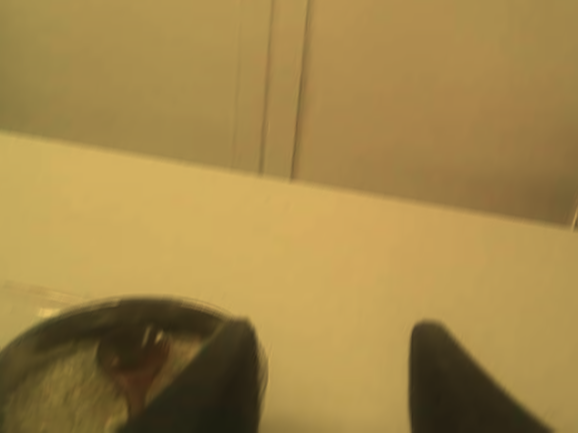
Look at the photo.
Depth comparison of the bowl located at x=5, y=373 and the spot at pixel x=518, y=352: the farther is the spot at pixel x=518, y=352.
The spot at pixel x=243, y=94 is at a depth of 1.043 m.
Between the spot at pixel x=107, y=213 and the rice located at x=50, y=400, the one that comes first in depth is the rice located at x=50, y=400.
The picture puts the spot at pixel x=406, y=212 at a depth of 0.725 m.
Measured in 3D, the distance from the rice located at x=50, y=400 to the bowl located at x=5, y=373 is 0.028 m.
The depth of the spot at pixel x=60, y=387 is 0.345 m.
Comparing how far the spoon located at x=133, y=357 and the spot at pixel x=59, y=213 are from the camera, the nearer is the spoon located at x=133, y=357.
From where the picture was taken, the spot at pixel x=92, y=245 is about 0.588 m away.
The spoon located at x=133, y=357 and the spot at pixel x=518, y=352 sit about 0.307 m from each other.
